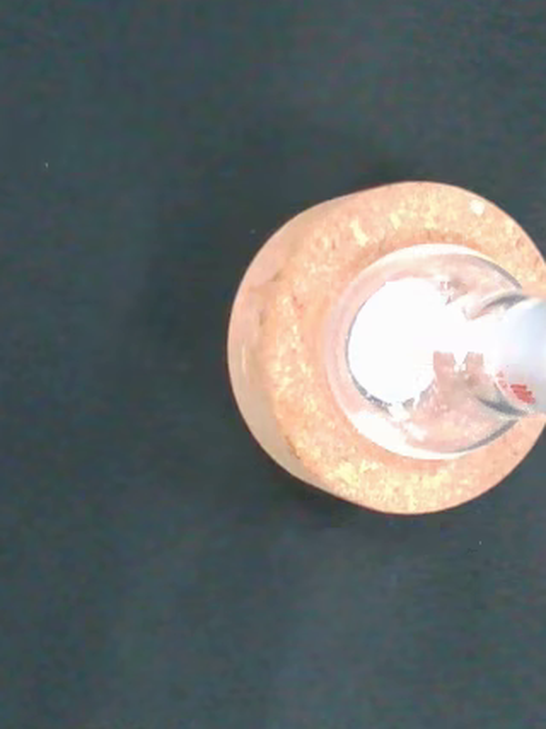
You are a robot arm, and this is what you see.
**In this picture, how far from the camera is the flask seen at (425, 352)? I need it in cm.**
Roughly 23.1 cm

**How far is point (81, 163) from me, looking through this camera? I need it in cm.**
Roughly 24.3 cm

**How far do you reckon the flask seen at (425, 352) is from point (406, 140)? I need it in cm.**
Roughly 6.8 cm

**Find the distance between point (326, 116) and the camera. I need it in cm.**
Roughly 26.4 cm

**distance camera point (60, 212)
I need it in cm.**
Roughly 24.2 cm

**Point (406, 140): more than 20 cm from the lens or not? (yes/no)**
Yes

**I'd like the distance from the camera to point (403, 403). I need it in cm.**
Roughly 23.7 cm

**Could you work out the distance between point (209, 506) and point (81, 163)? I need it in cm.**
Roughly 8.9 cm

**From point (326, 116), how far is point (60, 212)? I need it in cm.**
Roughly 7.1 cm

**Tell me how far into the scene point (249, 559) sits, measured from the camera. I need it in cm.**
Roughly 26.5 cm

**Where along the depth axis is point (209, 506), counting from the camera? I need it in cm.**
Roughly 26.0 cm

